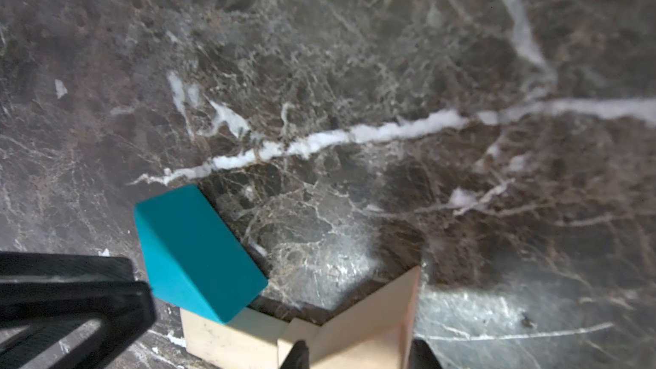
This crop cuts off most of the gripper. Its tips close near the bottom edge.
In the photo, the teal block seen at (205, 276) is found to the left of the gripper.
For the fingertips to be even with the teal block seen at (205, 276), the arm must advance 3 centimetres.
